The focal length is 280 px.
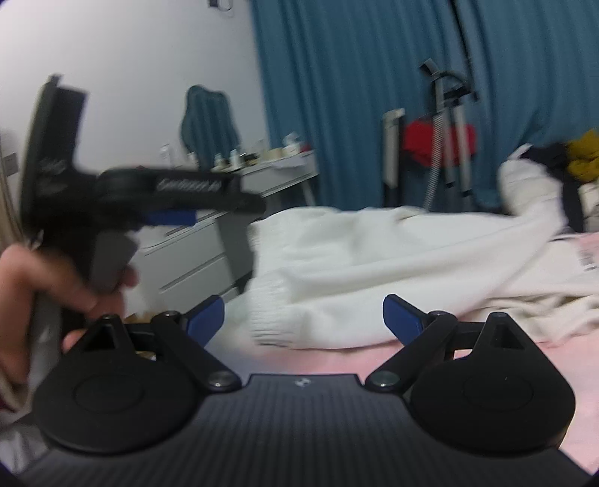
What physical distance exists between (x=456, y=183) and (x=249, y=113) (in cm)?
147.0

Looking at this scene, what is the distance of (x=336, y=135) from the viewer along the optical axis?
1749 millimetres

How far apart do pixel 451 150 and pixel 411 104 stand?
1.190 feet

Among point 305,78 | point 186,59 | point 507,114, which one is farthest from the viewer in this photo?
point 305,78

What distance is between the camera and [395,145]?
111.5 centimetres

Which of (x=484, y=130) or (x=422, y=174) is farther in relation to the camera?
(x=422, y=174)

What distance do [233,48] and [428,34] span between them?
133.6 cm

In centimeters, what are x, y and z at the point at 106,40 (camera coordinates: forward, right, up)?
(95.2, -112.6, 110.1)

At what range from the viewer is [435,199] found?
1448 millimetres

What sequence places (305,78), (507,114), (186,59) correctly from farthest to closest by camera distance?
(305,78), (186,59), (507,114)

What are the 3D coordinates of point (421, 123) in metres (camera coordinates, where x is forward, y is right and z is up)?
(1.288, 0.595, 0.594)

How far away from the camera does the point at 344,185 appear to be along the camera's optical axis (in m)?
1.85

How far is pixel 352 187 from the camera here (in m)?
1.82

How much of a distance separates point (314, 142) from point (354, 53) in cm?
67.8

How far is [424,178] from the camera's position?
1466mm

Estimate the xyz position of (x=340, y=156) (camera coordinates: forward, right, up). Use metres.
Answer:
(1.789, 0.215, 0.534)

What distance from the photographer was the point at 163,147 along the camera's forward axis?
1.40 meters

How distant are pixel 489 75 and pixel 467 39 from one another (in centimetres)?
23.4

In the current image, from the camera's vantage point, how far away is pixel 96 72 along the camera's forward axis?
98.1 centimetres

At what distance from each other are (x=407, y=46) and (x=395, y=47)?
0.244 feet

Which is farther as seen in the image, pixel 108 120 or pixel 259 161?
pixel 259 161

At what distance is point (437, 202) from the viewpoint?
4.732 ft
